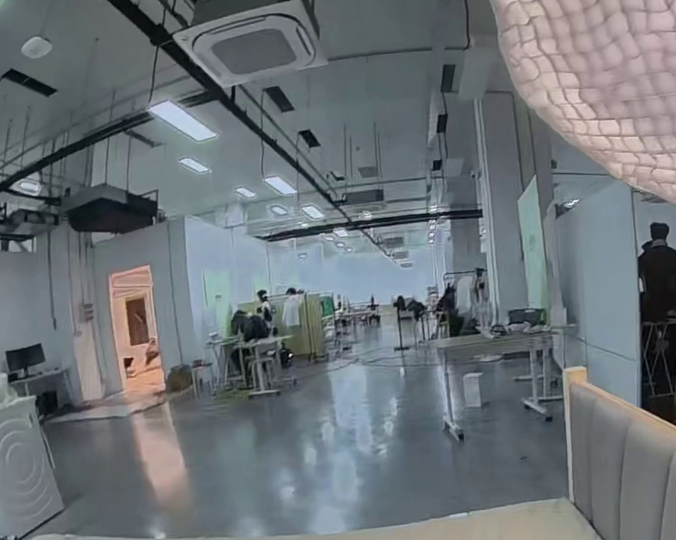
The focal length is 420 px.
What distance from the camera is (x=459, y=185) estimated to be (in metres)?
7.72

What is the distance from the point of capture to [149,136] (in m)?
7.69

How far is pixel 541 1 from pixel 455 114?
7027 mm

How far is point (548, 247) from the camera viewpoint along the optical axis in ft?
11.96

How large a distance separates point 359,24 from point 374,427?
5561 mm

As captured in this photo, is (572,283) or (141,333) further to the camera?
(141,333)

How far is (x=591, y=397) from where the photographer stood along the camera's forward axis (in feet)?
2.72

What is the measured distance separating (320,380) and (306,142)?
5080 mm

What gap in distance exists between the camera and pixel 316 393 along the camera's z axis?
5.41 meters

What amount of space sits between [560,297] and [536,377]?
1.05 metres

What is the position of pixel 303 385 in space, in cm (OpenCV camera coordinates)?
(-54.0, 164.3, 609.8)

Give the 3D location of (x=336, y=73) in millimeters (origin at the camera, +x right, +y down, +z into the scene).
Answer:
(-214, -3440, 7139)

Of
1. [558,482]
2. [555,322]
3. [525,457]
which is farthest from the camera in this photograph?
[555,322]

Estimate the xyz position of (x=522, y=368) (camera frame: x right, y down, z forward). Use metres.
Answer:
(2.336, 1.231, 4.935)

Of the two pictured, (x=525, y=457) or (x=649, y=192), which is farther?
(x=525, y=457)

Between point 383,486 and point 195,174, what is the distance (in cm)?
736.3

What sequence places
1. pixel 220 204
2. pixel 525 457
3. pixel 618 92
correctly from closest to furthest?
1. pixel 618 92
2. pixel 525 457
3. pixel 220 204

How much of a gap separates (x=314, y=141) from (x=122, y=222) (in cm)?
402.6

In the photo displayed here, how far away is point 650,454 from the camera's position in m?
0.53

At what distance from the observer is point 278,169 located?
8153 millimetres

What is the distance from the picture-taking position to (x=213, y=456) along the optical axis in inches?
136.16

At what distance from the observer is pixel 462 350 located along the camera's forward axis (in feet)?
10.10
